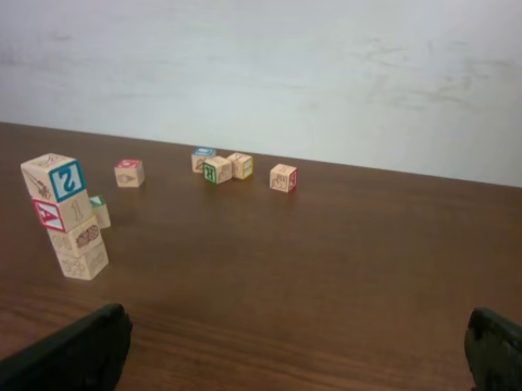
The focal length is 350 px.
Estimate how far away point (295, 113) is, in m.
0.609
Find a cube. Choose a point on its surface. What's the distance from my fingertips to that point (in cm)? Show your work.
Where the fingertips would meet: pixel (295, 323), depth ≈ 9.5 cm
Cube: pixel (53, 177), depth ≈ 28.3 cm
Ahead = object depth - fingertip depth = 28.3 - 9.5 = 18.8 cm
Right of the fingertips ≈ -19.6 cm
Down from the fingertips ≈ -4.8 cm
Straight-line distance = sqrt(ahead^2 + right^2 + down^2) = sqrt(18.8^2 + (-19.6)^2 + (-4.8)^2) = 27.6 cm
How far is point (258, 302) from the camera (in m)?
0.333
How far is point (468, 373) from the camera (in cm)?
28.0
